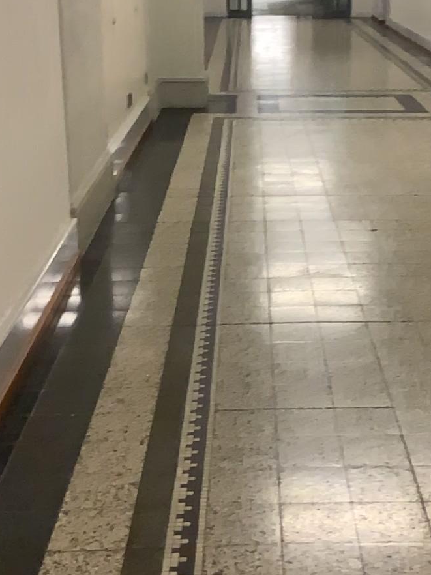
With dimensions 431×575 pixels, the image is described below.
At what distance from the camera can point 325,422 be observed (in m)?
3.41

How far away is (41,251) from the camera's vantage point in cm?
444

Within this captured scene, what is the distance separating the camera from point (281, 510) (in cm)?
290

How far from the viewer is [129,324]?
4.28 metres

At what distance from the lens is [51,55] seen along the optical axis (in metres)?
4.54

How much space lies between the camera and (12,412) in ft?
11.6

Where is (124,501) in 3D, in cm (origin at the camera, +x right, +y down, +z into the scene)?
(-25, 59, 298)

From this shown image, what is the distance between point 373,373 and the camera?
376cm

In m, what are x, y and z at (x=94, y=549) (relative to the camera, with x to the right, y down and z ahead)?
(-0.30, 0.66, 2.75)

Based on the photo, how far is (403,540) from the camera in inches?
108

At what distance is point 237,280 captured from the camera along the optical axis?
474 centimetres

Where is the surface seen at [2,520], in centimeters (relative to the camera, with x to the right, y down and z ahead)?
(-56, 61, 290)
